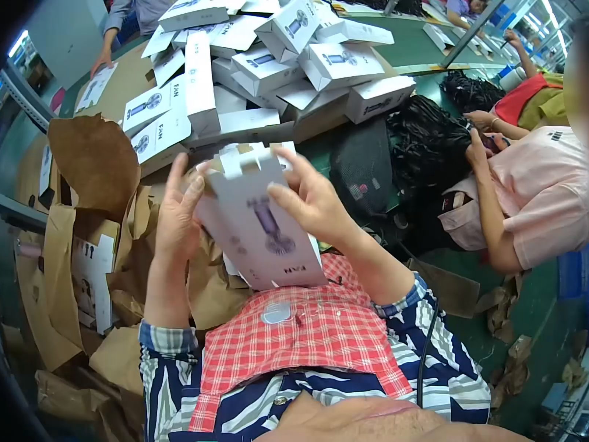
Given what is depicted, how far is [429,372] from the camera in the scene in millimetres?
156

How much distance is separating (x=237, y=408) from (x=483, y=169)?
59.8cm

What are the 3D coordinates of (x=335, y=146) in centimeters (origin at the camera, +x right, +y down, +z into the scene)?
(10.8, -20.2, 58.5)

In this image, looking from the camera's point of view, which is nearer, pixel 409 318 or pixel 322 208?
pixel 322 208

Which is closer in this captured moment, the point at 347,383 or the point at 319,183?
the point at 347,383

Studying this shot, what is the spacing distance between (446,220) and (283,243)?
1.577 ft

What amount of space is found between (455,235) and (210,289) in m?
0.65

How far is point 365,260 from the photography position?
0.870ft

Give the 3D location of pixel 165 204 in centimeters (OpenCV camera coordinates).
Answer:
(-17.0, -2.1, 26.3)

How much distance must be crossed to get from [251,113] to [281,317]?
40.2cm

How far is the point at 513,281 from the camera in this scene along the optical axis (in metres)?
1.31

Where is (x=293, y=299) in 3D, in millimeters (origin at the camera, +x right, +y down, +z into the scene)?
(-4, 126, 351)

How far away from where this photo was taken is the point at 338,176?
1.740ft

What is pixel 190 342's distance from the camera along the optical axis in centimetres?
29.8

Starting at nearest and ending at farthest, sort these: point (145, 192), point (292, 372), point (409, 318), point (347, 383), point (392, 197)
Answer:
point (347, 383), point (292, 372), point (409, 318), point (145, 192), point (392, 197)

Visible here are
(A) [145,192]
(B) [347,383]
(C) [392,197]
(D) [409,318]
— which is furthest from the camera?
(C) [392,197]

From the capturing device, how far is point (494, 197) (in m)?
0.34

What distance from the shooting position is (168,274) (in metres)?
0.26

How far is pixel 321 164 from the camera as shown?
23.27 inches

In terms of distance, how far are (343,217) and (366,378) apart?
176mm

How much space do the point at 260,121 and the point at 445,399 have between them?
1.746ft

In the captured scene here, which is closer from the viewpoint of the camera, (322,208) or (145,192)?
(322,208)

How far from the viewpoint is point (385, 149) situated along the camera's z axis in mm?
522
